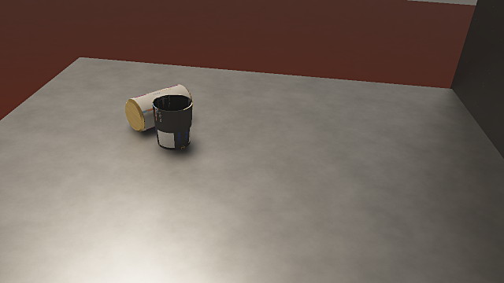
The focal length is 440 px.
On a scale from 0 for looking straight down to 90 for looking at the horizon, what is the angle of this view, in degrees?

59 degrees

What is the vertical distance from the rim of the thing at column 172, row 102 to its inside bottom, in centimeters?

8cm

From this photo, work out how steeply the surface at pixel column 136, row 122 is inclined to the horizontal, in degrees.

90 degrees

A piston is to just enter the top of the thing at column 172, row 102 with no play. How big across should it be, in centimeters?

7cm

